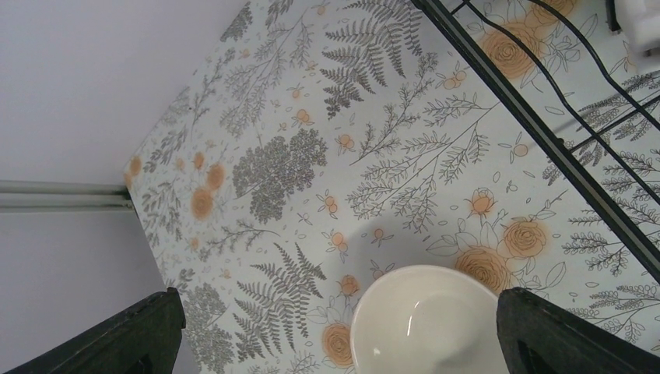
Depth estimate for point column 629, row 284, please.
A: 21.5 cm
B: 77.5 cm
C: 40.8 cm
A
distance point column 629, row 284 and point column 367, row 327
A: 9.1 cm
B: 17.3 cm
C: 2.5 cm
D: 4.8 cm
B
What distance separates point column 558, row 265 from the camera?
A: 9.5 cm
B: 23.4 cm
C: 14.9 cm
B
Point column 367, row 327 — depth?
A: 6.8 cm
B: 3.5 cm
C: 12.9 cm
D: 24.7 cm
D
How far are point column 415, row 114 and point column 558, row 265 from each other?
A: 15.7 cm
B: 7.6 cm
A
